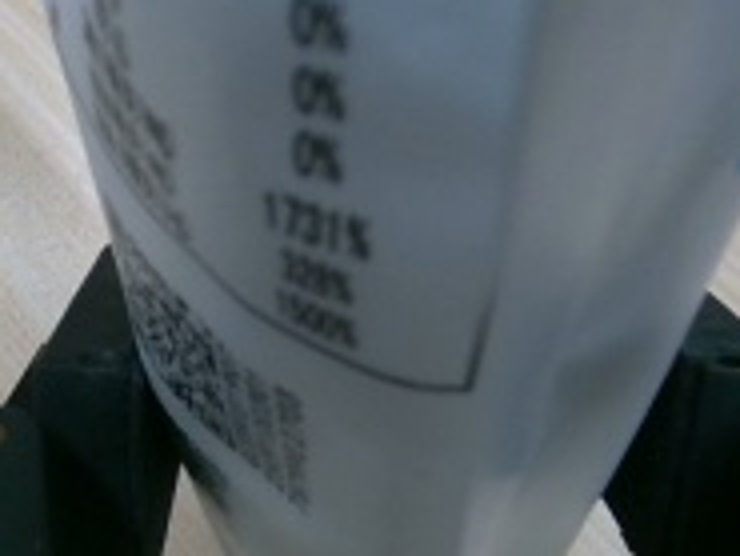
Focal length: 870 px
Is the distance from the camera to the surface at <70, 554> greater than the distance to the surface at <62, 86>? no
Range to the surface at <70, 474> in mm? 74 millimeters
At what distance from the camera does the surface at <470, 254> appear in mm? 46 millimeters
